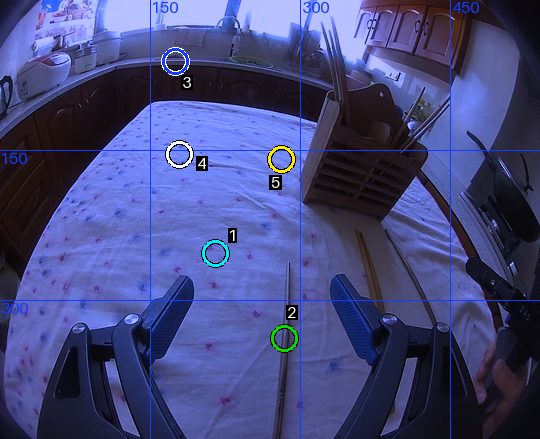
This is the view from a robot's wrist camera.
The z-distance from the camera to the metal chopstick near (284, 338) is 15.2 centimetres.
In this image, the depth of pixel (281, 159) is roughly 34.2 centimetres.
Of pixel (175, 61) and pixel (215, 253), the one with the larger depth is pixel (175, 61).
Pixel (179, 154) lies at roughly 29.2 centimetres from the camera.
